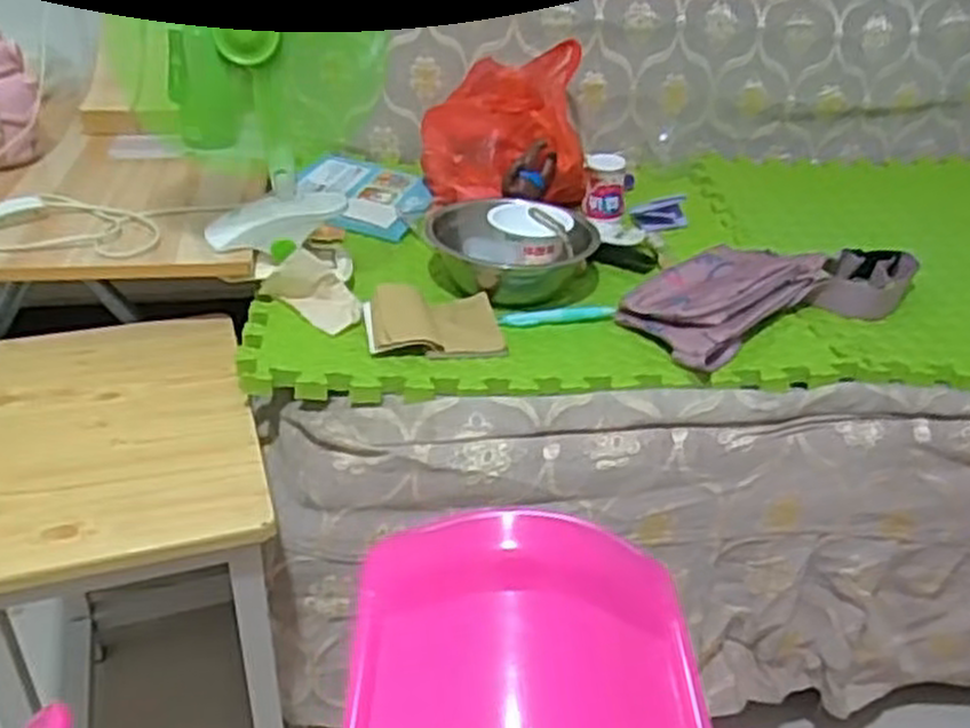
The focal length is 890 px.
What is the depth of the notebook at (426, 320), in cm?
88.6
